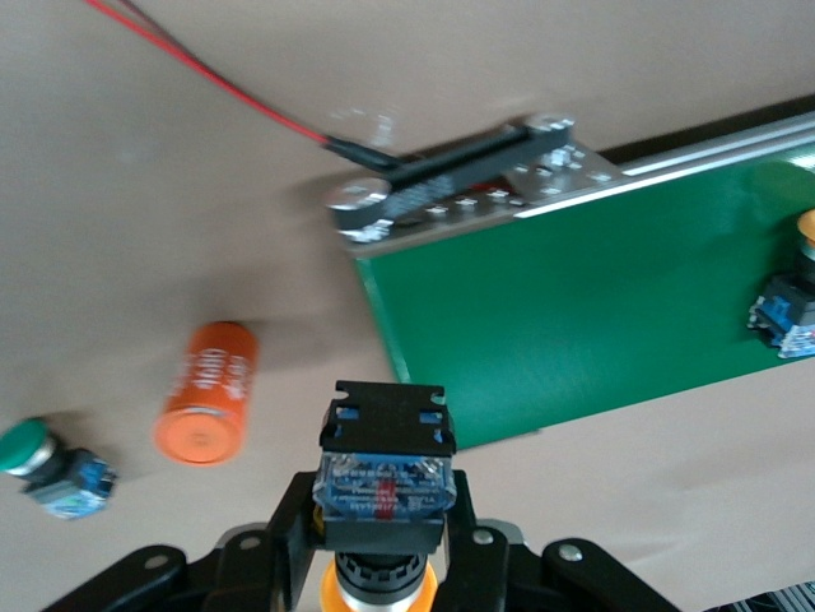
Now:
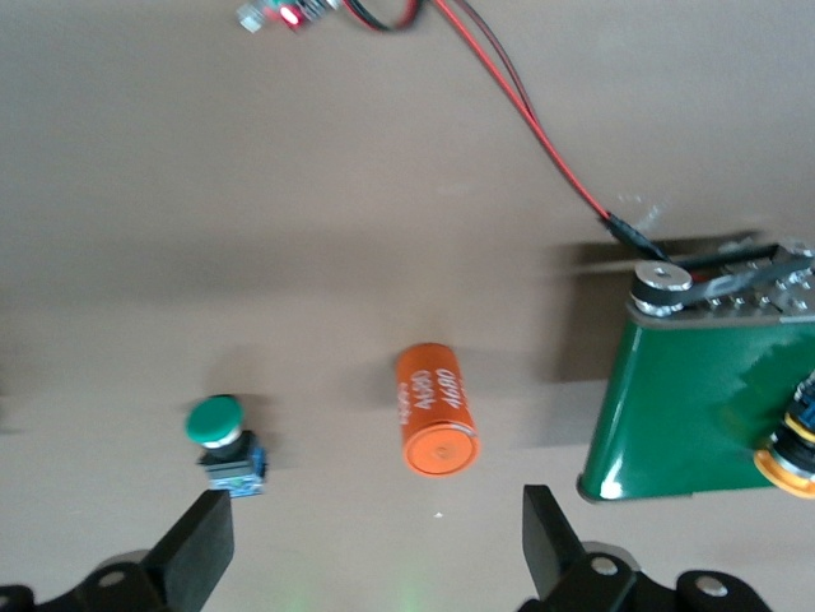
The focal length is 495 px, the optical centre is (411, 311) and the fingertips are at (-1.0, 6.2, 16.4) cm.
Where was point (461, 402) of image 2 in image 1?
[220, 381]
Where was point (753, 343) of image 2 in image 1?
[504, 246]
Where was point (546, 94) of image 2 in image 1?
[177, 19]
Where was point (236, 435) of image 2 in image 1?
[45, 456]
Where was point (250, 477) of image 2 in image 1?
[81, 495]
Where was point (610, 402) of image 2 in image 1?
[389, 354]
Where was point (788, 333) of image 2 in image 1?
[537, 227]
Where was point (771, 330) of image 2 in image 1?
[514, 228]
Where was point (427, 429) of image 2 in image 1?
[167, 417]
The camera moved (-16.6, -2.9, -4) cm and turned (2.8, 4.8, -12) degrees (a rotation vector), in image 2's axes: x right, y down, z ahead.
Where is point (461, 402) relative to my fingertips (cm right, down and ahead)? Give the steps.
Same point in image 1: (220, 381)
Lens distortion: small
Without the rotation = (220, 381) rotated by (-2.8, -4.8, 12) degrees = (156, 361)
Parallax in x = 156 − 461 = -305 px
Pixels from centre = 156 − 411 = -255 px
Depth = (focal length × move right − pixels from centre × move ahead) ÷ parallax = (495 × (-16.6) − (-255) × (-4)) ÷ (-305) = (-8217 − 1020) ÷ (-305) = -9237 ÷ (-305) = 30.3 cm
Right of the camera = (x − centre x) × depth ÷ focal length = (461 − 411) × 30.3 ÷ 495 = 3.1 cm
Down from the camera = (y − centre y) × depth ÷ focal length = (402 − 311) × 30.3 ÷ 495 = 5.6 cm
From the fingertips = (right, down, depth) − fingertips = (3.1, 5.6, 30.3) − (-1.0, 6.2, 16.4) = (4.1, -0.6, 13.9) cm
Is that point where the fingertips would close? no
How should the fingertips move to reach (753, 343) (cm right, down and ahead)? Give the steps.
Same point in image 1: (504, 246)
Lens distortion: small
Without the rotation = (504, 246) rotated by (-2.8, -4.8, 12) degrees = (470, 287)
Parallax in x = 470 − 753 = -283 px
Pixels from centre = 470 − 411 = 59 px
Depth = (focal length × move right − pixels from centre × move ahead) ÷ parallax = (495 × (-16.6) − 59 × (-4)) ÷ (-283) = (-8217 − (-236)) ÷ (-283) = -7981 ÷ (-283) = 28.2 cm
Right of the camera ≈ 19.7 cm
Down from the camera ≈ 1.8 cm
From the fingertips = (right, down, depth) − fingertips = (19.7, 1.8, 28.2) − (-1.0, 6.2, 16.4) = (20.7, -4.4, 11.8) cm
Is that point where the fingertips would close? no
